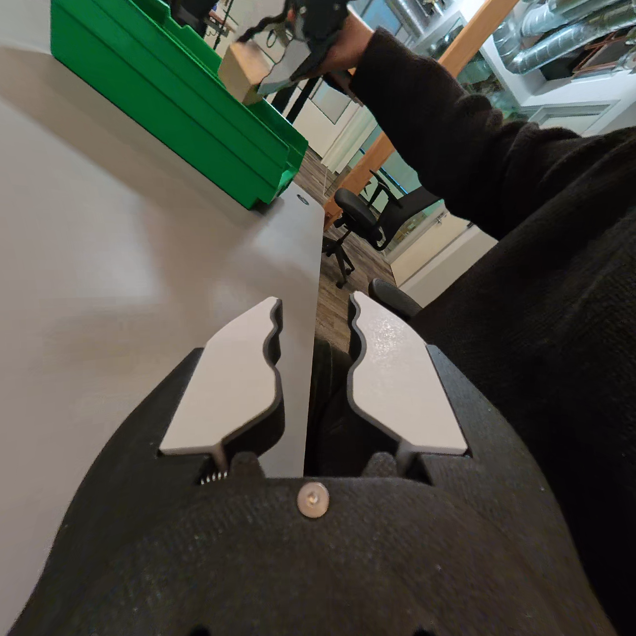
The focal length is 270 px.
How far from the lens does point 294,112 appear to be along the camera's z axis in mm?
2309

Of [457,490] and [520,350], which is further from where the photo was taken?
[520,350]

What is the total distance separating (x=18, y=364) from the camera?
0.122 metres

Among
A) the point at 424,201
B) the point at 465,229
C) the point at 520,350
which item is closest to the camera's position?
the point at 520,350

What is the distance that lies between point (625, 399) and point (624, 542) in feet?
0.239

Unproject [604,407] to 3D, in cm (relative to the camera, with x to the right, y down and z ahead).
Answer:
(16.8, 5.2, 15.6)

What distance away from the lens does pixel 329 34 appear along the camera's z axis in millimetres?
347

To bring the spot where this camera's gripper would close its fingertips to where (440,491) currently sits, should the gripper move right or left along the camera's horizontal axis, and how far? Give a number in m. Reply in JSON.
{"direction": "right", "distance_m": 0.024}

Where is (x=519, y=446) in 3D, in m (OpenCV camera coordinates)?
(0.047, 0.030, 0.062)

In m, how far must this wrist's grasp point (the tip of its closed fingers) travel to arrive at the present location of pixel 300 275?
0.226

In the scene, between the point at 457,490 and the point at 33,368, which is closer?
the point at 457,490

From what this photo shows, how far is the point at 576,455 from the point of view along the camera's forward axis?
0.546 ft

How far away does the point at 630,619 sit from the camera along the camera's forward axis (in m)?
0.131

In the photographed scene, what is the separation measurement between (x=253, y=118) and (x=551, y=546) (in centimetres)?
39.5

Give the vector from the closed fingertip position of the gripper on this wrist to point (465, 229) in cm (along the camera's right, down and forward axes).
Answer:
(172.8, -102.7, 297.9)

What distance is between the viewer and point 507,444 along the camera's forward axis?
6.3 cm

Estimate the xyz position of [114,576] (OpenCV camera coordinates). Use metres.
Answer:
(-0.032, 0.040, 0.041)

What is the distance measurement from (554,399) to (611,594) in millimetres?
99

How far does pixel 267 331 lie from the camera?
0.100 m

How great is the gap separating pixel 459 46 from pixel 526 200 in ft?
9.191

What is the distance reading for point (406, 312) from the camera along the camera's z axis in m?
0.433

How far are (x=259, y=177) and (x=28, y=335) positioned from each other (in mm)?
301

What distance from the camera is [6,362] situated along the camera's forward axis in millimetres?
119

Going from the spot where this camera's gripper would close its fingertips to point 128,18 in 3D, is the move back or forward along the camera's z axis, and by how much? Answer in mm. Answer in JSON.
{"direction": "forward", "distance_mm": 129}

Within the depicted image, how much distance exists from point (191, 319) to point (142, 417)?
14.1 centimetres

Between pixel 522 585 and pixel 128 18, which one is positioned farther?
pixel 128 18

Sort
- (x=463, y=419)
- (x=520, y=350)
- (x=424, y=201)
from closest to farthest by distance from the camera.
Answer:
1. (x=463, y=419)
2. (x=520, y=350)
3. (x=424, y=201)
